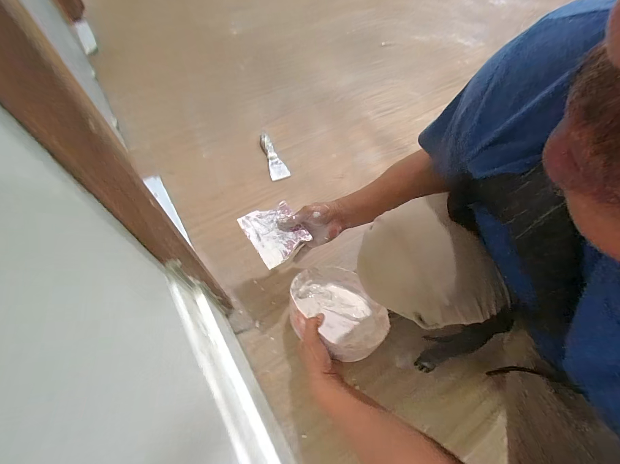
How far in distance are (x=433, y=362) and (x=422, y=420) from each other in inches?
4.75

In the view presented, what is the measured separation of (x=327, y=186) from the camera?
2.778ft

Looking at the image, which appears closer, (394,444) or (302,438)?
(394,444)

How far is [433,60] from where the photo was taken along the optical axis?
1.211 meters

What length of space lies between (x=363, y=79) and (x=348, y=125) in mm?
268

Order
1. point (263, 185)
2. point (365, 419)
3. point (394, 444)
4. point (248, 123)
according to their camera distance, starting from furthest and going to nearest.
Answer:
point (248, 123) > point (263, 185) > point (365, 419) > point (394, 444)

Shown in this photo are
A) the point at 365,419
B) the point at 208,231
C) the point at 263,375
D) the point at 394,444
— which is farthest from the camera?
the point at 208,231

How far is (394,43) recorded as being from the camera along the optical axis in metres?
1.274

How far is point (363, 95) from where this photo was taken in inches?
41.66

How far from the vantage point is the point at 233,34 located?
1.357 m

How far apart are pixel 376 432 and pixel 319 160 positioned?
725 mm

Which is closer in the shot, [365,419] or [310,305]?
[365,419]

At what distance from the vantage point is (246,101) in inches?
40.58

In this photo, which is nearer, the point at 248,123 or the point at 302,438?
the point at 302,438

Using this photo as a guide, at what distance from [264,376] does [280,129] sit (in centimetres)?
76.4

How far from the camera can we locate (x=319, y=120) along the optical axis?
995mm

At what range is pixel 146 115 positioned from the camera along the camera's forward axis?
3.048 ft

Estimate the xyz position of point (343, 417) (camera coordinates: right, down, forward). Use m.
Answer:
(0.046, 0.253, 0.375)

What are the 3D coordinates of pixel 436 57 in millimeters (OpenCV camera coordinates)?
(565, -779, 1225)

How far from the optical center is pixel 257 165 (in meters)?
0.861

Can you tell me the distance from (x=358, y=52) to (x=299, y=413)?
1.344 meters

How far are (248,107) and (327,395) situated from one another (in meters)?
0.971

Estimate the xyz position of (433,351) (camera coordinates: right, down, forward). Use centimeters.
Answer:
(23.9, 23.1, 53.2)
